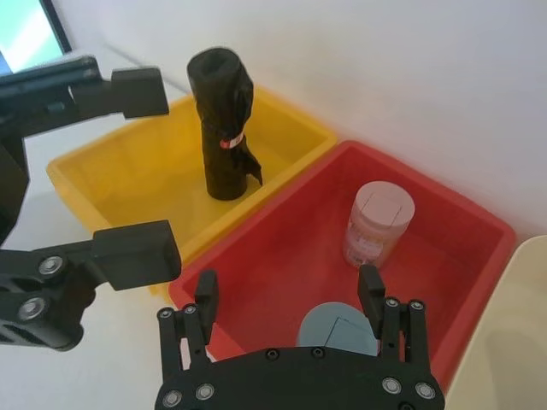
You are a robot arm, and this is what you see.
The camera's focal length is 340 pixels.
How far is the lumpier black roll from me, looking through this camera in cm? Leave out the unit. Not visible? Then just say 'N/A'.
29.5

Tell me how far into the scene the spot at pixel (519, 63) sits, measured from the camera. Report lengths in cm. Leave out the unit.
23.8

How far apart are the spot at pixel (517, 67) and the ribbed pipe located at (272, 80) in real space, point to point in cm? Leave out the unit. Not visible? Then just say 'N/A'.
N/A

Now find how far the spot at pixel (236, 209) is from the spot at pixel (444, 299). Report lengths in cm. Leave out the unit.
20.9

